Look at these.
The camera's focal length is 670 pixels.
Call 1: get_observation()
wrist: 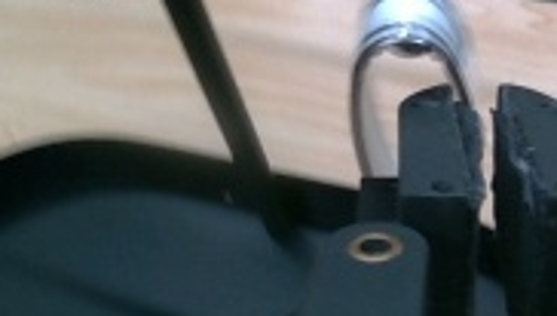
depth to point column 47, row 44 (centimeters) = 45.8
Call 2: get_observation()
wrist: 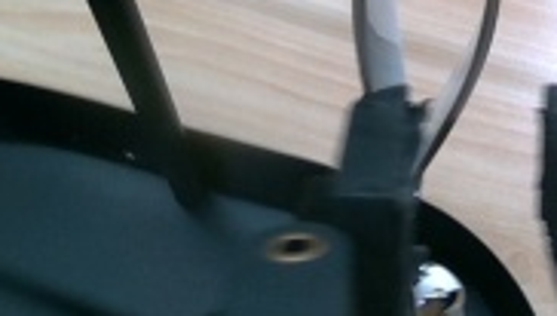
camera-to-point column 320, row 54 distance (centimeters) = 32.5
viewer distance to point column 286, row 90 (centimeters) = 31.3
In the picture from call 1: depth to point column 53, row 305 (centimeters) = 31.5
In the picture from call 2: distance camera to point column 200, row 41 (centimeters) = 33.9
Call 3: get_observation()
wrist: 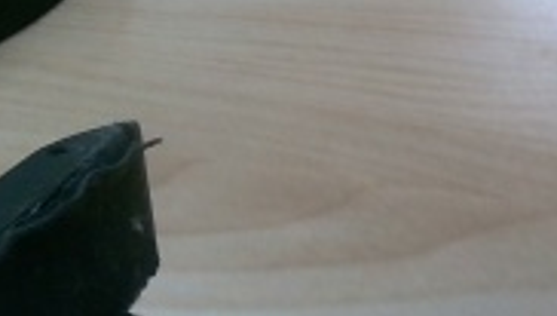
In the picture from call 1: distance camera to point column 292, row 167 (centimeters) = 34.4
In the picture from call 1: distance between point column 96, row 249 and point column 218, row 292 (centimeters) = 6.6
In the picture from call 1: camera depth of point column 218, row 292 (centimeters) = 29.8
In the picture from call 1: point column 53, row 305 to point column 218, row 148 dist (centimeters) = 10.4
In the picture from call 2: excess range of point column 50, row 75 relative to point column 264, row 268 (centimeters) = 26.6
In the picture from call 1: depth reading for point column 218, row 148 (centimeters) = 36.3
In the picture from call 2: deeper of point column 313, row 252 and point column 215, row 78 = point column 215, row 78
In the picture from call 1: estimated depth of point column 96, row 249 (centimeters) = 32.9
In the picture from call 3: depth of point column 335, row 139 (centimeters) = 20.5
